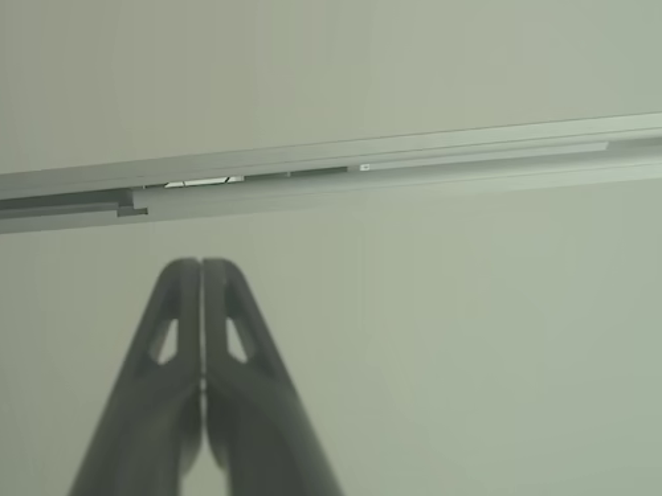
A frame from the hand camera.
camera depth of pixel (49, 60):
61.7 centimetres.
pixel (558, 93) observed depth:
77.7 centimetres.
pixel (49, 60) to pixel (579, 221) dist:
66.3 centimetres.
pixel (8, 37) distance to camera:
59.7 centimetres.
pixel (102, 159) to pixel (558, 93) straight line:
51.5 centimetres.
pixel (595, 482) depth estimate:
106.7 centimetres.
